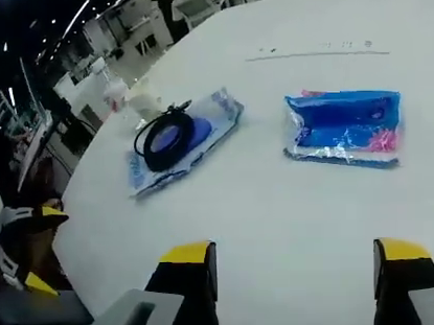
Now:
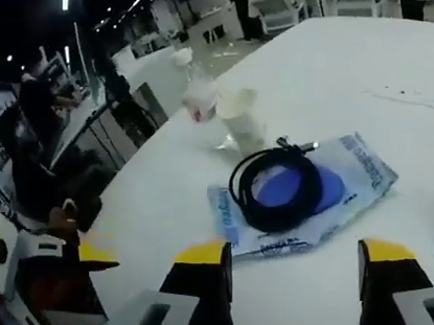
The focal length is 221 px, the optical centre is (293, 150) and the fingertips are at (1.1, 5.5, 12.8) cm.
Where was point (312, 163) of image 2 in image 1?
[190, 116]
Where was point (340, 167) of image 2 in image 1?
[209, 114]
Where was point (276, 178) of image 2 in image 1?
[166, 134]
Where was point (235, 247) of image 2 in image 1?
[140, 185]
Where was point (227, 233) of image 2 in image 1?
[136, 179]
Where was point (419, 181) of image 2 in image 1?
[274, 109]
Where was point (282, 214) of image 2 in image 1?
[169, 155]
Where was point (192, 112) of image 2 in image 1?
[111, 104]
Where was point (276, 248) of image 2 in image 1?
[164, 178]
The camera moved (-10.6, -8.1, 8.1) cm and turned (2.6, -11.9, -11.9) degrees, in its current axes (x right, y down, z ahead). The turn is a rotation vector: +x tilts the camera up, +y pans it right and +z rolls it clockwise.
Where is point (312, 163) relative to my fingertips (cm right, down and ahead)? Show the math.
Same point in image 1: (190, 116)
Lens distortion: too large to triangulate
Estimated depth: about 27.1 cm
Right of the camera = (x - centre x) * depth / focal length = (312 - 293) * 27.1 / 221 = 2.3 cm
Down from the camera = (y - centre y) * depth / focal length = (163 - 150) * 27.1 / 221 = 1.6 cm
From the fingertips = (right, down, depth) - fingertips = (2.3, 1.6, 27.1) - (1.1, 5.5, 12.8) = (1.2, -3.9, 14.3) cm
Would the fingertips close on that exact spot? no
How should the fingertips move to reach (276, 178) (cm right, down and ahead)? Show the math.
Same point in image 1: (166, 134)
Lens distortion: too large to triangulate
Estimated depth: about 27.6 cm
Right of the camera = (x - centre x) * depth / focal length = (276 - 293) * 27.6 / 221 = -2.1 cm
Down from the camera = (y - centre y) * depth / focal length = (178 - 150) * 27.6 / 221 = 3.5 cm
From the fingertips = (right, down, depth) - fingertips = (-2.1, 3.5, 27.6) - (1.1, 5.5, 12.8) = (-3.2, -2.0, 14.8) cm
Would the fingertips close on that exact spot? no
